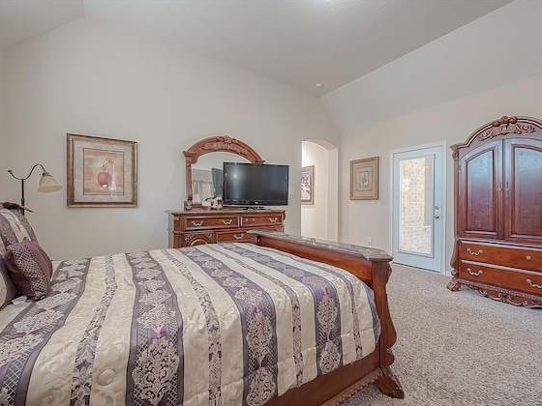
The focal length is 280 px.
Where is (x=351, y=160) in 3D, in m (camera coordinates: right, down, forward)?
(1.69, -0.87, 5.65)

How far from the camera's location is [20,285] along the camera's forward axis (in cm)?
123

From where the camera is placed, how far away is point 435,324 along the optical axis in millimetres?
2409

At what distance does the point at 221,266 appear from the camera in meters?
1.70

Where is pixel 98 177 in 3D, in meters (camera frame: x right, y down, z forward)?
(-2.11, -0.31, 3.51)

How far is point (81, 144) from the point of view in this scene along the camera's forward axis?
341 cm

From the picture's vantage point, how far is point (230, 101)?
445 centimetres

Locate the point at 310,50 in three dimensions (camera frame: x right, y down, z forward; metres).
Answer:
(0.55, -2.11, 3.81)

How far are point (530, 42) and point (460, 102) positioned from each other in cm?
105

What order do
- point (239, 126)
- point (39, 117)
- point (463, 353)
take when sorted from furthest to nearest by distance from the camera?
point (239, 126) → point (39, 117) → point (463, 353)

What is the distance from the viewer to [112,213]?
3.60 metres

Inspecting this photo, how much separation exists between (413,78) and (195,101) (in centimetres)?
329

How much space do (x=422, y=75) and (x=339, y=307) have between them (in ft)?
13.2

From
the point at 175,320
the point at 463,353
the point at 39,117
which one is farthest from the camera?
the point at 39,117

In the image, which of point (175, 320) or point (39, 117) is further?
point (39, 117)

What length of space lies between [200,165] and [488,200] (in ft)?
12.3

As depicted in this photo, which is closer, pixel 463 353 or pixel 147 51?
pixel 463 353

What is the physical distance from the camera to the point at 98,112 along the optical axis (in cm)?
351

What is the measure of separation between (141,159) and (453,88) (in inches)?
176

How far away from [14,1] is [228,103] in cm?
247

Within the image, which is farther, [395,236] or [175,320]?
[395,236]

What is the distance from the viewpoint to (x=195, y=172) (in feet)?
13.5

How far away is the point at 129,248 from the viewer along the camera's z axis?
146 inches
